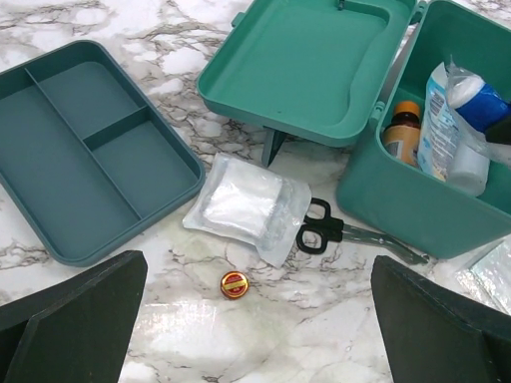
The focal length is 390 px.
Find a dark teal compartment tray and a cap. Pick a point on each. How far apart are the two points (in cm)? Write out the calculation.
Dark teal compartment tray: at (83, 152), depth ≈ 39.5 cm
Cap: at (234, 285), depth ≈ 36.5 cm
Gap in the image plane ≈ 20.3 cm
Depth gap = 39.5 - 36.5 = 3.0 cm
Straight-line distance = √(gap in the image plane² + depth gap²) = √(20.3² + 3.0²) = 20.5 cm
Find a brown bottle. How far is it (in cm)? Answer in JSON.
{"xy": [400, 139], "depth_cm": 40.1}
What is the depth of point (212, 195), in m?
0.382
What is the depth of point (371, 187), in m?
0.355
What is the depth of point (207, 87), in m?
0.365
